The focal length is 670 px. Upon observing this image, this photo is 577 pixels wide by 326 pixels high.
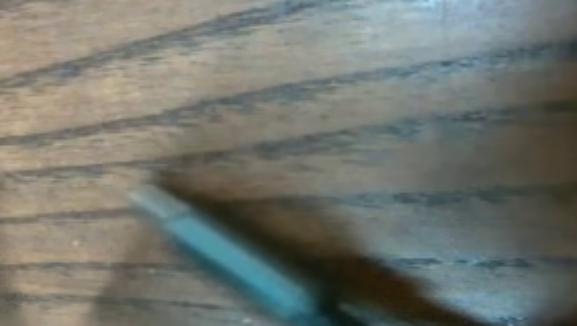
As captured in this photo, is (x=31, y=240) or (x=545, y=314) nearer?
(x=545, y=314)

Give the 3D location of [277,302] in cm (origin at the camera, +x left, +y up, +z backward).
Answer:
(0.2, -2.0, -9.5)

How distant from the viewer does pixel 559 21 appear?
70mm

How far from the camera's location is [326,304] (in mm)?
92

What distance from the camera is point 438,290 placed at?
0.085 meters

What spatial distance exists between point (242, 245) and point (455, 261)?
2.9cm

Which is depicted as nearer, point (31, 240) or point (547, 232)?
point (547, 232)

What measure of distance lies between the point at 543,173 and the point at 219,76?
0.130ft

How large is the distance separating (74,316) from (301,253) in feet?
0.154

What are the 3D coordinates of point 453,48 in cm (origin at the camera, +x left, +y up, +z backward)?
(-1.7, 1.2, -7.4)

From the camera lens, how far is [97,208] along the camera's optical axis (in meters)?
0.101

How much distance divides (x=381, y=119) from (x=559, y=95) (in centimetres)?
1.9

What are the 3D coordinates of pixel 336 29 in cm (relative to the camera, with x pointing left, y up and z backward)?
(-0.5, 1.5, -7.8)

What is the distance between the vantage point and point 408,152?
8.0 cm

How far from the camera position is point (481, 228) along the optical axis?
80 mm

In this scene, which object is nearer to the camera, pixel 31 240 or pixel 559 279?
pixel 559 279

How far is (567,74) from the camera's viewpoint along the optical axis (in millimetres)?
71

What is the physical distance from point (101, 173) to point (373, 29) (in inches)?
1.81

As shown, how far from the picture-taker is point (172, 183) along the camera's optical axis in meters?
0.094

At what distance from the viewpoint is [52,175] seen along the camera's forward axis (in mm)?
102
